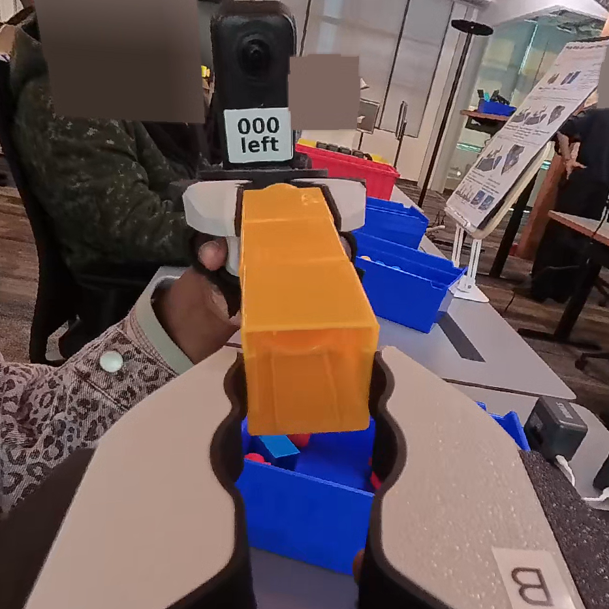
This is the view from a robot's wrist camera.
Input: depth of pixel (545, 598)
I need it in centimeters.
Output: Pixel (545, 598) is at a depth of 6.2 centimeters.
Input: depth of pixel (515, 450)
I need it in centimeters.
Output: Pixel (515, 450) is at a depth of 9.0 centimeters.
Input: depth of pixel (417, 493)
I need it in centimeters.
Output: Pixel (417, 493) is at a depth of 8.0 centimeters.
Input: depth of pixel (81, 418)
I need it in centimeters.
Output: Pixel (81, 418) is at a depth of 37.3 centimeters.
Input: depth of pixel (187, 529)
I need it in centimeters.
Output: Pixel (187, 529) is at a depth of 7.3 centimeters.
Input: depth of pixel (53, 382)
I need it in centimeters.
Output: Pixel (53, 382) is at a depth of 38.0 centimeters.
